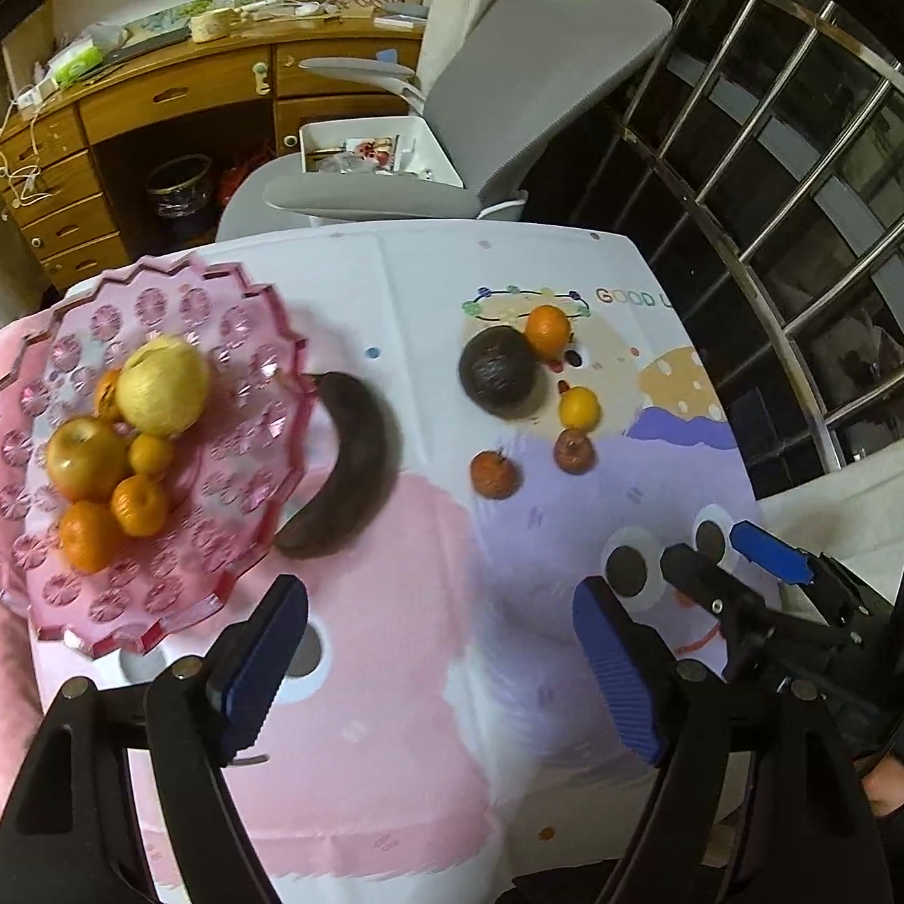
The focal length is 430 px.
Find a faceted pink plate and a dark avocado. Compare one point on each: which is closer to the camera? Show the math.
Faceted pink plate: pixel (230, 481), depth: about 25.6 cm
Dark avocado: pixel (497, 368), depth: about 28.2 cm
Compare the depths: 25.6 < 28.2
Closer to the camera: faceted pink plate
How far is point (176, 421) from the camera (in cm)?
23.3
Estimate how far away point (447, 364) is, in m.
0.334
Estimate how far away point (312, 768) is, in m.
0.223
